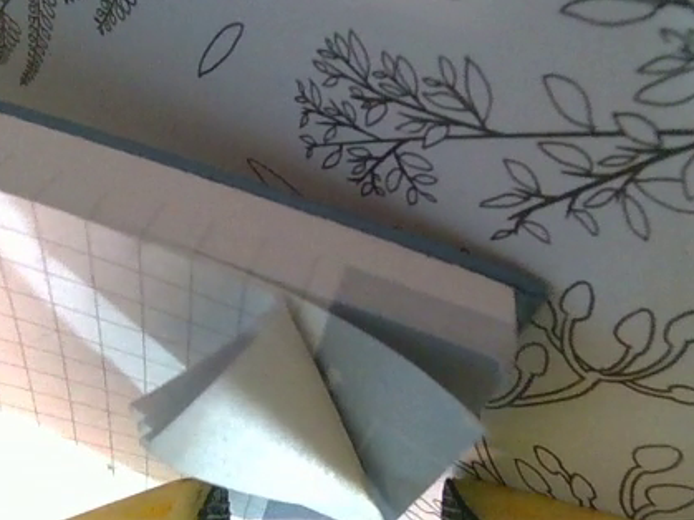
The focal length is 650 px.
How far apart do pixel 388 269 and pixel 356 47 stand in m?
0.021

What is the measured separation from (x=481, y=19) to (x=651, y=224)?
0.022 meters

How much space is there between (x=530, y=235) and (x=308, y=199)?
27 mm

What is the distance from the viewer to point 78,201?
0.067m

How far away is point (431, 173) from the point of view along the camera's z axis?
6.4cm

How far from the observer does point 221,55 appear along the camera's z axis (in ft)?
0.236

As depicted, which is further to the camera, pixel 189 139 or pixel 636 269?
pixel 189 139

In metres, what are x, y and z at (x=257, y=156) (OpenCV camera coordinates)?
(-0.011, -0.013, 0.078)

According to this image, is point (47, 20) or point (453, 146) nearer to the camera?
point (453, 146)

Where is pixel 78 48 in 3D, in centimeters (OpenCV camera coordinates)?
(-3.7, -2.9, 8.7)

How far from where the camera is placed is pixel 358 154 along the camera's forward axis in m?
0.068

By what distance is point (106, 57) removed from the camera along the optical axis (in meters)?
0.085

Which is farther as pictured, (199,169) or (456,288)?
(199,169)

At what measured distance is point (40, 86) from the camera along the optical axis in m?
0.099

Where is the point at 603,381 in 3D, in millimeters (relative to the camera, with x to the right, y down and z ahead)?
(26, 12, 65)

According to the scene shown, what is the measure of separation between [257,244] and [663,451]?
0.046 m

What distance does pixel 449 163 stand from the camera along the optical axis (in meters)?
0.062

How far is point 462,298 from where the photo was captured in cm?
6.3

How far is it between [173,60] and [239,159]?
1.4 centimetres

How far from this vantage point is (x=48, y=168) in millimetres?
68

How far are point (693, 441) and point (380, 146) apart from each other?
0.137ft
